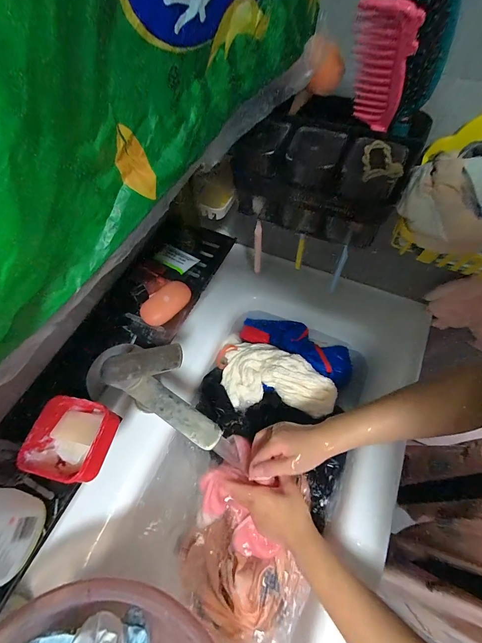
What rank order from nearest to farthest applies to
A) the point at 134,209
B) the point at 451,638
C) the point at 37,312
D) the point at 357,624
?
the point at 37,312 < the point at 134,209 < the point at 357,624 < the point at 451,638

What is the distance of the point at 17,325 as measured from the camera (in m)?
0.174

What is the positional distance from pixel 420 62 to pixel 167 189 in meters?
0.287

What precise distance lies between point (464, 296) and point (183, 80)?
1.850ft

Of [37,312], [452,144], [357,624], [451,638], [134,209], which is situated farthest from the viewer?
[451,638]

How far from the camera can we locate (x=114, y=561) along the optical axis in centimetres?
43.7

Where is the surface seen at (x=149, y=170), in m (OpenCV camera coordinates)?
(-0.064, -0.104, 0.205)

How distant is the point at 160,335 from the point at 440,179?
401mm

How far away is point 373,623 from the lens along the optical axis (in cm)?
29.8

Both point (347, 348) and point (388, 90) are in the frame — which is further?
point (347, 348)

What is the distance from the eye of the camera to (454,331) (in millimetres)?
568

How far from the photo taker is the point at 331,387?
1.822 ft

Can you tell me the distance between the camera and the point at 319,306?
2.136 feet

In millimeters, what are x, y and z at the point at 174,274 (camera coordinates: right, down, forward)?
(-109, -76, 481)

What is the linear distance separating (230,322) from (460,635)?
63.4 cm

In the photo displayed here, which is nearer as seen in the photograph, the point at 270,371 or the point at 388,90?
the point at 388,90

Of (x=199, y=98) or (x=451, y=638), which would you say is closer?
(x=199, y=98)

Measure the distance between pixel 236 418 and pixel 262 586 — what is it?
252 millimetres

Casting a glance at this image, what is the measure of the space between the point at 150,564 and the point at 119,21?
0.623 metres

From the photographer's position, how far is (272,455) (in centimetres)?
40.4

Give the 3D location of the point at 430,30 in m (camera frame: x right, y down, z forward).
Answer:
(0.166, -0.254, 0.264)

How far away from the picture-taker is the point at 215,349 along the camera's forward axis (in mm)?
629

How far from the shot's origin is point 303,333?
2.111 ft
